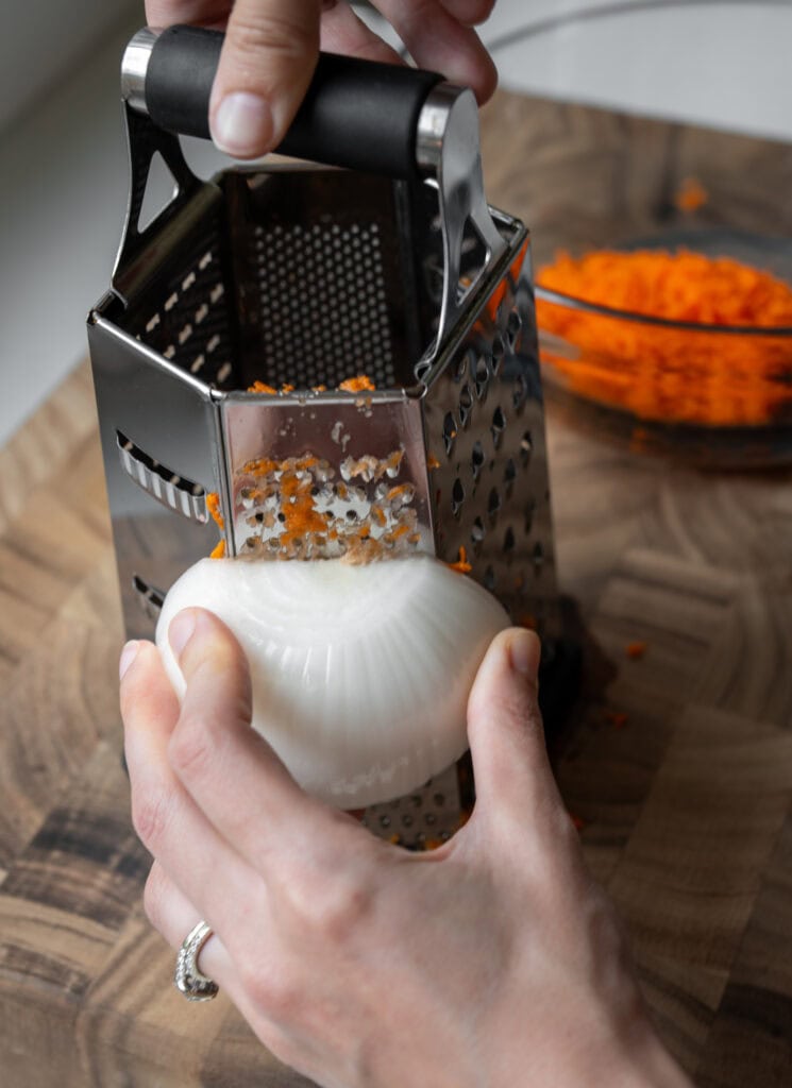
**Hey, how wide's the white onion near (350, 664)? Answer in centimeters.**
~7.1 cm

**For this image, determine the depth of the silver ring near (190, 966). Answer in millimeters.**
~487 mm

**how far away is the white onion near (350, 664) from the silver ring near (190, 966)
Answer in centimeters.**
~8.1 cm

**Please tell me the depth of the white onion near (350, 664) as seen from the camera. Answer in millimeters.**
~471 mm

